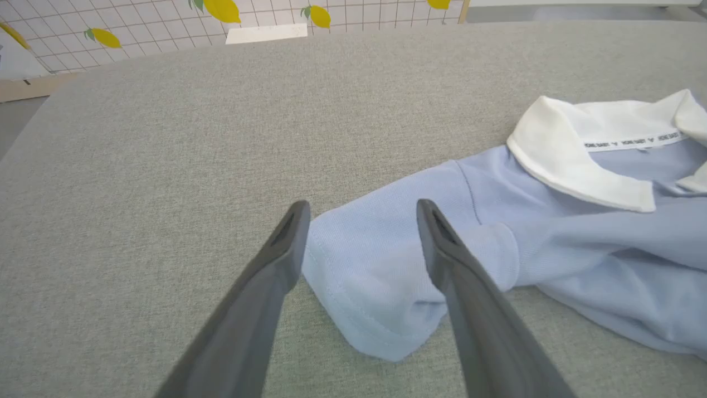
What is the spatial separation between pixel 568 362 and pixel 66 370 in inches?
11.22

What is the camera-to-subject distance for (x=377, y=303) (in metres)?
0.15

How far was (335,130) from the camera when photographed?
0.737 ft

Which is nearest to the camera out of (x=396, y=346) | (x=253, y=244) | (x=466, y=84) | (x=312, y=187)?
(x=396, y=346)

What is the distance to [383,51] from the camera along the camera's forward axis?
0.954 ft

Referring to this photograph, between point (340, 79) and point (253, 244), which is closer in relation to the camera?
point (253, 244)

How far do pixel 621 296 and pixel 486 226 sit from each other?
80 mm

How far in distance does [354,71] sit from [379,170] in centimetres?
12.9

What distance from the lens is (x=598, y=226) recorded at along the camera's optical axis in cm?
14.6

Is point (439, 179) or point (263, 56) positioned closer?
point (439, 179)

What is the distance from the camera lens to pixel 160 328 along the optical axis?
0.511 ft

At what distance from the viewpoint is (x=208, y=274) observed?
16.9cm

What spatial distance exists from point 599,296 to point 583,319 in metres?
0.02

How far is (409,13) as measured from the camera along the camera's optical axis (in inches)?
29.66

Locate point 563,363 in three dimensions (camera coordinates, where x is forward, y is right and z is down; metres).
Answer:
(0.148, 0.117, 0.092)

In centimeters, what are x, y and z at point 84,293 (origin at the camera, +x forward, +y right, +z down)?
(16.6, -17.2, 6.1)

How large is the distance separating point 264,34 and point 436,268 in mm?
828

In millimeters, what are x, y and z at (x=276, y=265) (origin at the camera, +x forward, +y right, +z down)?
(77, -22, 19)

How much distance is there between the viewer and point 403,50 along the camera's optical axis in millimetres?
292

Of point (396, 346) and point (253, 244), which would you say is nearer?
point (396, 346)

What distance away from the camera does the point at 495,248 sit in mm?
149

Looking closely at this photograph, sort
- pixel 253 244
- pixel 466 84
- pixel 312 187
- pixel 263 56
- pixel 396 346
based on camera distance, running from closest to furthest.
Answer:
pixel 396 346
pixel 253 244
pixel 312 187
pixel 466 84
pixel 263 56
